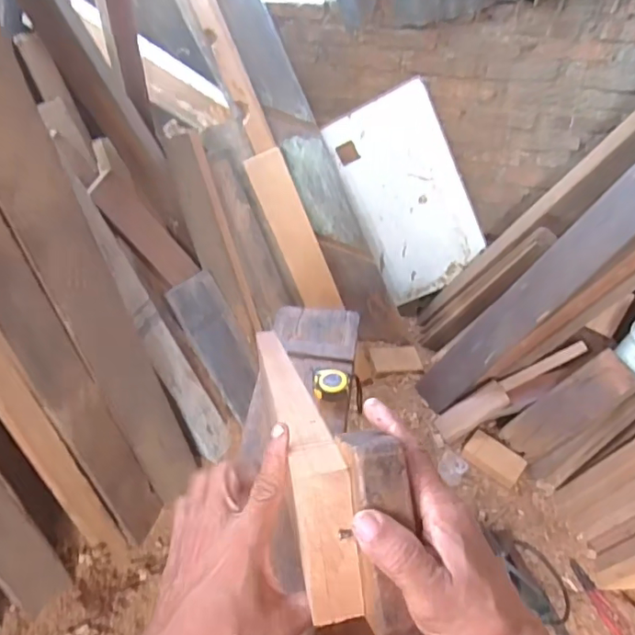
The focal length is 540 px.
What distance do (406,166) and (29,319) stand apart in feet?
3.707

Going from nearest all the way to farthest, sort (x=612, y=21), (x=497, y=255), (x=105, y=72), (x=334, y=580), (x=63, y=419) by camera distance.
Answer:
(x=334, y=580) < (x=63, y=419) < (x=105, y=72) < (x=612, y=21) < (x=497, y=255)

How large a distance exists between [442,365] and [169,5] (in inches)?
49.26

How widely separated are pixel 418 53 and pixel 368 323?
80.5 cm

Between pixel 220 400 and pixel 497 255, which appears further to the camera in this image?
pixel 497 255

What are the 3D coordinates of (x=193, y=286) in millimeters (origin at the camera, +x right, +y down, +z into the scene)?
(-319, -80, 1412)

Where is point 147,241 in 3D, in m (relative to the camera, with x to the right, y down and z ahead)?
(-0.441, -0.198, 1.430)

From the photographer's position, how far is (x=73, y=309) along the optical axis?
1090mm

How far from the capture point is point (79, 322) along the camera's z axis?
1107 millimetres

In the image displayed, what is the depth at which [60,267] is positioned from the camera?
3.429 ft

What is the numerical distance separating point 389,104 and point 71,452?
1228 mm

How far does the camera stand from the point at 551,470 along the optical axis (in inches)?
59.97

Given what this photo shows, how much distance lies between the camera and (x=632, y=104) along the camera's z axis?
147.9 centimetres

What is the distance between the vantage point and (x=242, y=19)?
4.664 feet

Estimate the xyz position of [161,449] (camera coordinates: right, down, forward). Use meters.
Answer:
(-0.368, 0.314, 1.286)

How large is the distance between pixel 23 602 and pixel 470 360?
1229 millimetres

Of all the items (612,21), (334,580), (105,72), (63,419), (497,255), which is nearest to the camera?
(334,580)

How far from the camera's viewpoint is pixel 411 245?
181.1 cm

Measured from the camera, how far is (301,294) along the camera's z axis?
155.6cm

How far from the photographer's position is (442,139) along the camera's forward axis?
63.21 inches

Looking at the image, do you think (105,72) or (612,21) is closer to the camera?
(105,72)

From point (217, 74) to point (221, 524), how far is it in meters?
1.329
